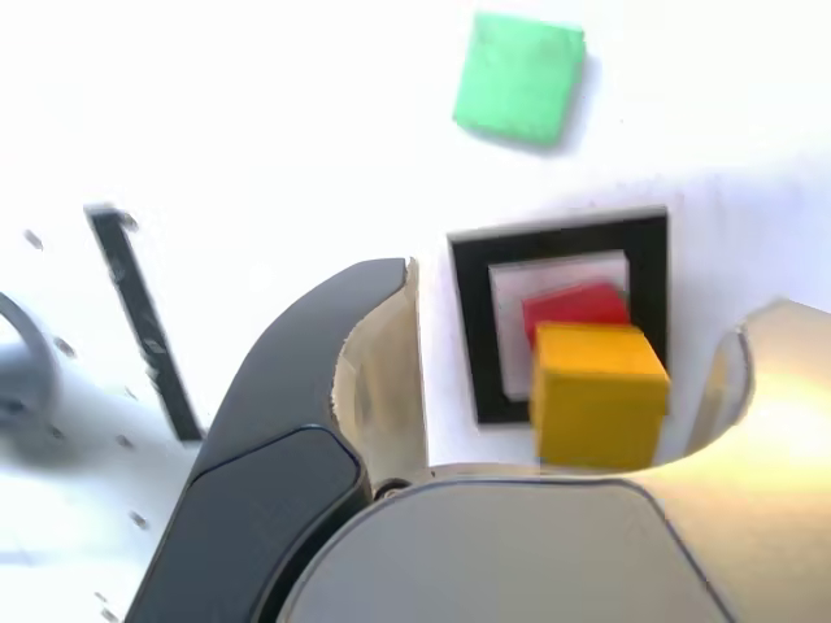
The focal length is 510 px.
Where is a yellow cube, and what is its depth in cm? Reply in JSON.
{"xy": [601, 382], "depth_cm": 17.3}
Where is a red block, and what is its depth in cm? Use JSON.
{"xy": [587, 304], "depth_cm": 22.2}
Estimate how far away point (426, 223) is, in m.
0.242
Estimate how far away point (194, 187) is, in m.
0.256
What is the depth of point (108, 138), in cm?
25.4
